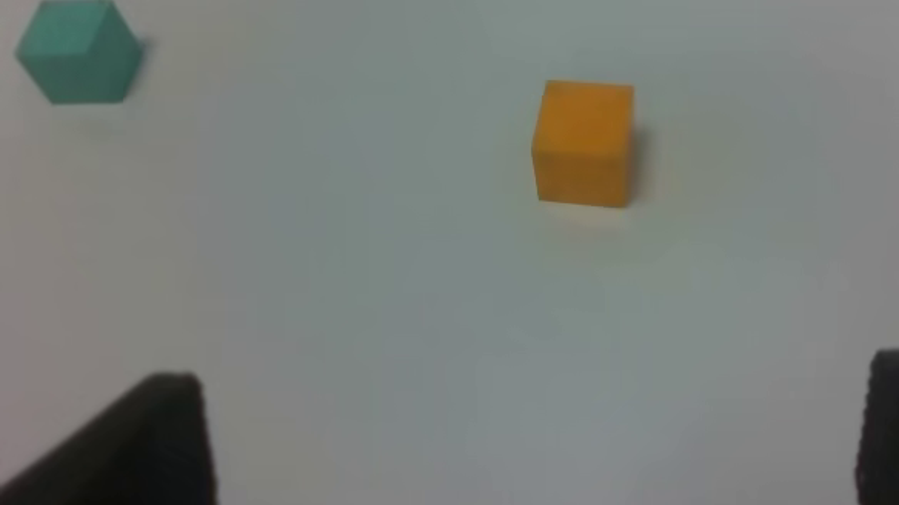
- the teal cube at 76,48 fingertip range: 16.6 in
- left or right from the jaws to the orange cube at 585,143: right
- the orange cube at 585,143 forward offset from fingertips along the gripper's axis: 10.5 in
